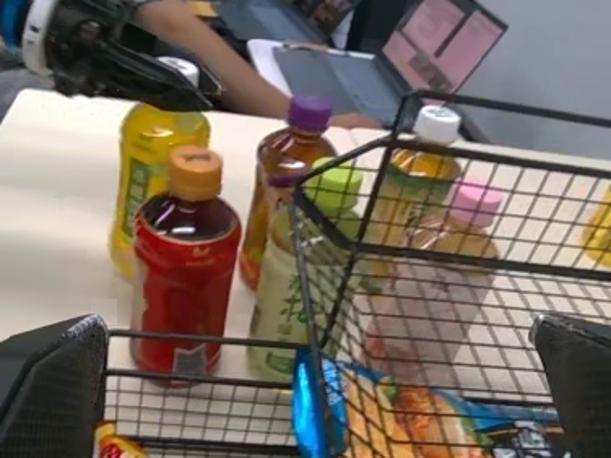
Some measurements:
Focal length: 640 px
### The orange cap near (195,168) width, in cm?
2.7

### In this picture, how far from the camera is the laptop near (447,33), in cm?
115.9

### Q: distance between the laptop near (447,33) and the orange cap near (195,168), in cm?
98.6

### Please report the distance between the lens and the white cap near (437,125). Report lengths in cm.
43.5

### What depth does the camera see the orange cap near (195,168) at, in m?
0.325

